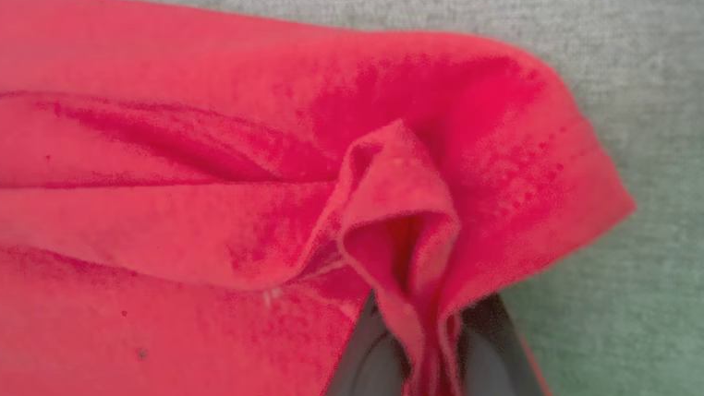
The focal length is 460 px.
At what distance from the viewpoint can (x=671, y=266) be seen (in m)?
0.075

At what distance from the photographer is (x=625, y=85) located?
73mm

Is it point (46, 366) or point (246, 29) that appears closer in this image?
point (246, 29)

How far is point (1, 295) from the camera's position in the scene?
15.0cm

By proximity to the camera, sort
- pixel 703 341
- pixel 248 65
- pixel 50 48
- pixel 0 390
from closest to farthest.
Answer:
pixel 703 341
pixel 248 65
pixel 50 48
pixel 0 390

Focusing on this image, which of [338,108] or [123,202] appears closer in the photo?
[338,108]

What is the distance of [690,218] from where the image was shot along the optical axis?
72 mm

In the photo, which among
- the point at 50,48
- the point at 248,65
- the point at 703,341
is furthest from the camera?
the point at 50,48

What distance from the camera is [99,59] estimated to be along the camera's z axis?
0.117m

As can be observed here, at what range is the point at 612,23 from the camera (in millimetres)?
73

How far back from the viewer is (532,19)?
0.079m

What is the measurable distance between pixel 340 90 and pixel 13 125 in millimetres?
98

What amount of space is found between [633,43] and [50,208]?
0.140 meters

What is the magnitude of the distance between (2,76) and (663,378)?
172 millimetres

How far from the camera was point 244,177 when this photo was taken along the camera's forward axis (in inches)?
4.31

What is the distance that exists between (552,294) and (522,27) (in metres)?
0.052

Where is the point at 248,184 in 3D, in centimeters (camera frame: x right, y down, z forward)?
(-2.3, -0.3, 10.7)

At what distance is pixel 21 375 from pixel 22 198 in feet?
0.220

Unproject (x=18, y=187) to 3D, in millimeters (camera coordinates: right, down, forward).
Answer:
(-91, -3, 138)

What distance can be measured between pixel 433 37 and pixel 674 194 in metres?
0.052

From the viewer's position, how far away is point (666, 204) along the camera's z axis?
0.073 meters

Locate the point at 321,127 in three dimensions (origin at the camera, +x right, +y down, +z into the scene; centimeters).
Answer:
(-0.6, -1.4, 9.6)
